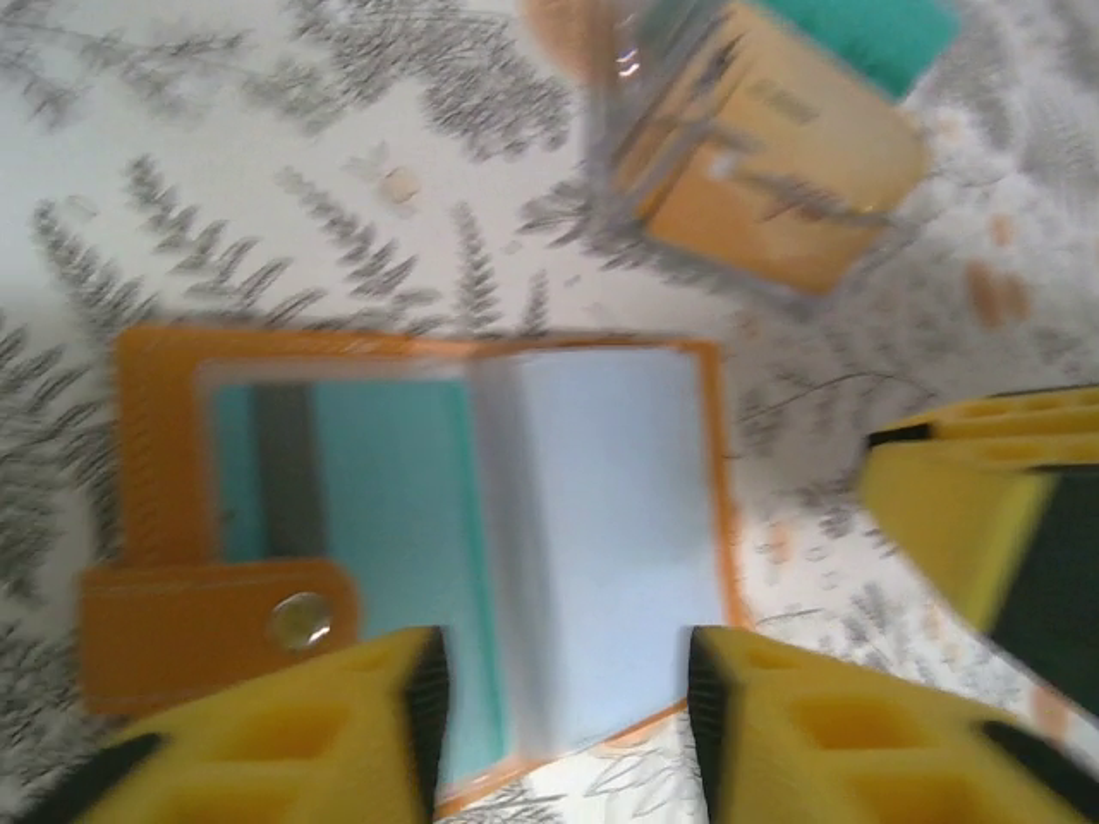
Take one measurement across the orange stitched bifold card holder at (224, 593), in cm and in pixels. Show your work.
True size ≈ 15.3 cm
Opposite edges: (120, 552), (731, 566)
Size in pixels = √((731 − 120)² + (566 − 552)²) = 611 px
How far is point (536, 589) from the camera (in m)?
0.157
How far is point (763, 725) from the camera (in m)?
0.064
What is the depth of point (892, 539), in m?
0.145
